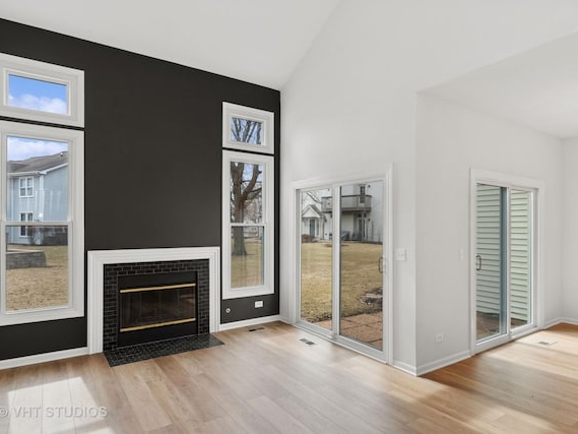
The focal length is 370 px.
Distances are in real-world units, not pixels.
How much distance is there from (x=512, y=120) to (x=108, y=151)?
4.99m

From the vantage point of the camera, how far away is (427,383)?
3414mm

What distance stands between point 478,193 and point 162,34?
4.23 meters

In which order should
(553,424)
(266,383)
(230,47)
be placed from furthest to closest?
(230,47), (266,383), (553,424)

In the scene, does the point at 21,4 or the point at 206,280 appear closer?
the point at 21,4

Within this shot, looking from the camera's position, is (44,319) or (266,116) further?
(266,116)

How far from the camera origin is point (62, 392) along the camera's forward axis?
3241 mm

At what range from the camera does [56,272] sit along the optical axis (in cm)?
408

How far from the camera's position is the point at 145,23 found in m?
4.28

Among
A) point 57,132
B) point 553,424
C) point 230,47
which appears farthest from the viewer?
point 230,47

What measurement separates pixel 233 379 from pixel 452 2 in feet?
13.1

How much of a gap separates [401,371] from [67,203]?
13.2 feet

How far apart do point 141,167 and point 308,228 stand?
2.33m

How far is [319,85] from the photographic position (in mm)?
4986

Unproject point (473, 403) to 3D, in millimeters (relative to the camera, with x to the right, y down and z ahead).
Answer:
(1526, 1535, 3057)

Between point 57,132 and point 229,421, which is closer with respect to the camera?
point 229,421

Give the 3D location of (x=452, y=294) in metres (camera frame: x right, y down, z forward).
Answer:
(1.75, 0.83, 3.97)

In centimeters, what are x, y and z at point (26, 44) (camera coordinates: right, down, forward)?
(-278, -183, 391)

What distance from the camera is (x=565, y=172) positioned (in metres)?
5.69

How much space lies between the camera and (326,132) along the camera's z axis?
483 centimetres

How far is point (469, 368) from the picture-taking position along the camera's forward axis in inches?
149

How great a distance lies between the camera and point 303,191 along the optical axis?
5321 mm

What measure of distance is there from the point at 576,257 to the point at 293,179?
14.5 ft
